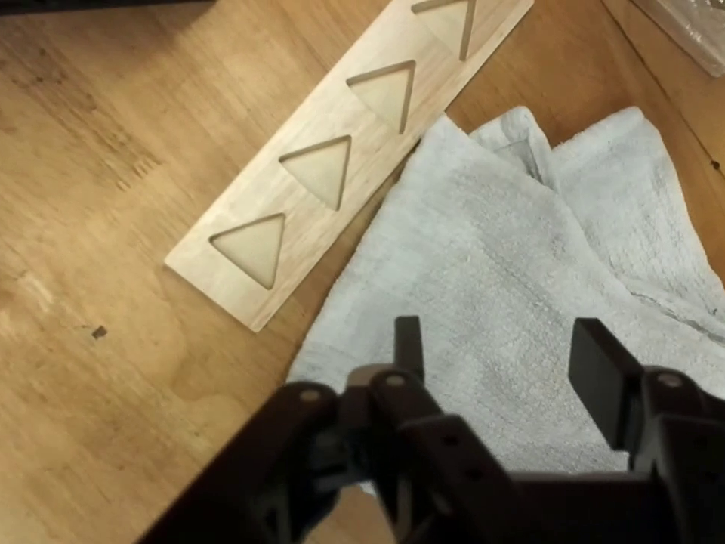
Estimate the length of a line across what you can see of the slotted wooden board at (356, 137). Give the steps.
Real size ≈ 5.2 cm
Edge pixels: (307, 96), (394, 170)
Size in pixels = √((394 − 307)² + (170 − 96)²) = 114 px
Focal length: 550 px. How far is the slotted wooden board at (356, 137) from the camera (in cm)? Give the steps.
Depth = focal length × real size ÷ size in pixels = 550 × 5.2 ÷ 114 = 25.1 cm
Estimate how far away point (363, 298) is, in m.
0.260
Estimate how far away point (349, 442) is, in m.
0.115
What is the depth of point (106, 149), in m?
0.249
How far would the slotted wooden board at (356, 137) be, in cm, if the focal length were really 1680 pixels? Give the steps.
Depth = focal length × real size ÷ size in pixels = 1680 × 5.2 ÷ 114 = 76.6 cm
